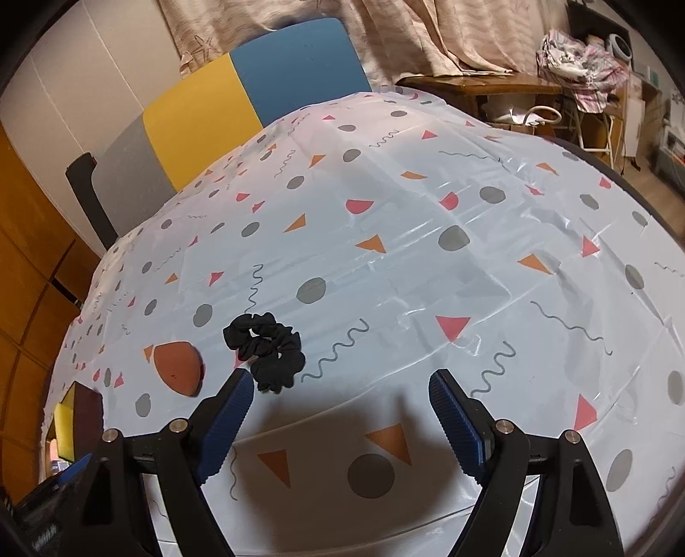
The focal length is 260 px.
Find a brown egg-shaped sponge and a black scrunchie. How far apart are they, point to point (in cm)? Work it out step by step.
Brown egg-shaped sponge: pixel (177, 366), depth ≈ 20.1 cm
Black scrunchie: pixel (268, 351), depth ≈ 19.9 cm
Difference across the image ≈ 9.3 cm
Depth difference = 20.1 - 19.9 = 0.2 cm
Distance = √(difference across the image² + depth difference²) = √(9.3² + 0.2²) = 9.3 cm
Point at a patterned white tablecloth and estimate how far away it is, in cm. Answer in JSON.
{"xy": [428, 256], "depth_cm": 22.3}
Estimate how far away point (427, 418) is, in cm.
15.3
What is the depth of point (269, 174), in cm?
42.3
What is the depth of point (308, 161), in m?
0.39
